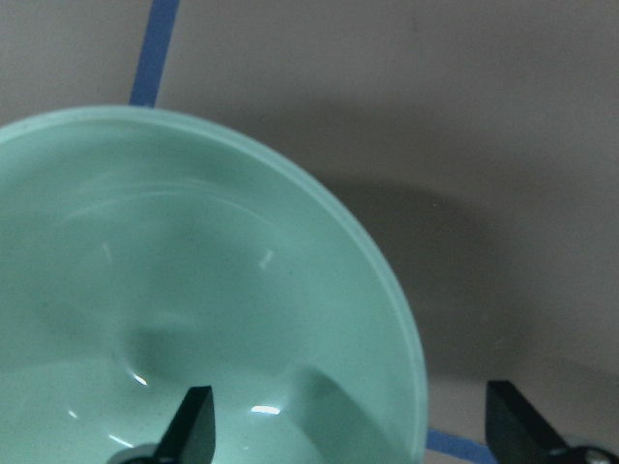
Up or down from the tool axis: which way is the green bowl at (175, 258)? up
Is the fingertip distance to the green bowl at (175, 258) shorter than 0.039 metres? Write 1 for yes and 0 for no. 0
